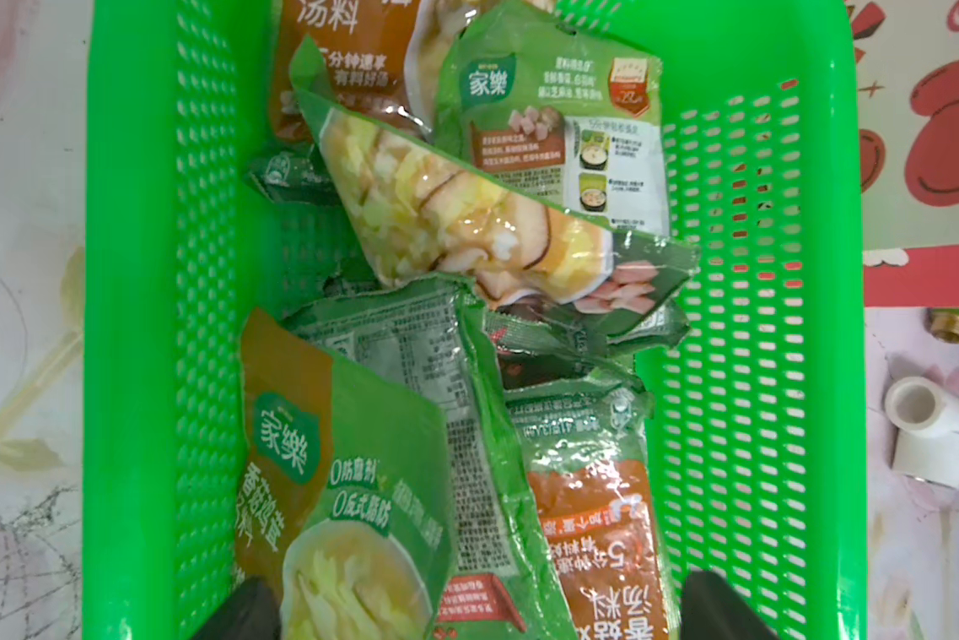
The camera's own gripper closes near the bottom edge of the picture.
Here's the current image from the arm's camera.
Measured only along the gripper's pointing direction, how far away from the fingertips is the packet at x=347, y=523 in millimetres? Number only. 50
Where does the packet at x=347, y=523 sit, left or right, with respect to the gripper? left
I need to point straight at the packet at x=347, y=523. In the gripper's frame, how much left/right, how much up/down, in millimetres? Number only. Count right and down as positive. (-37, 38)
